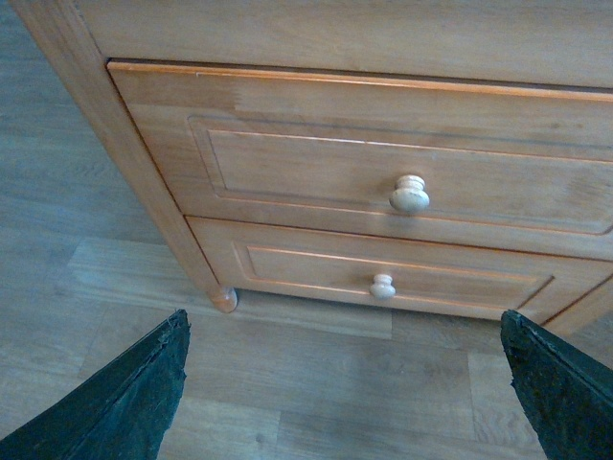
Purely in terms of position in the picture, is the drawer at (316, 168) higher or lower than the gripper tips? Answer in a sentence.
The drawer at (316, 168) is higher in the picture.

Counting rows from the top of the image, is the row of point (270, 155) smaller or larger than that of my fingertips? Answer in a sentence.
The row number is smaller for point (270, 155).

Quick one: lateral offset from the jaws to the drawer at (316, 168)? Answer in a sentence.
The TCP must translate sideways to align with the drawer, by 0.2 centimeters to the left.

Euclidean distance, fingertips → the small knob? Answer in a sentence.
The gap from the gripper tips to the small knob is around 26.7 centimeters.

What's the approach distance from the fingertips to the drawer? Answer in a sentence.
Counting only the direction the gripper points, the drawer is ahead of the jaw tips by 16.8 centimeters.

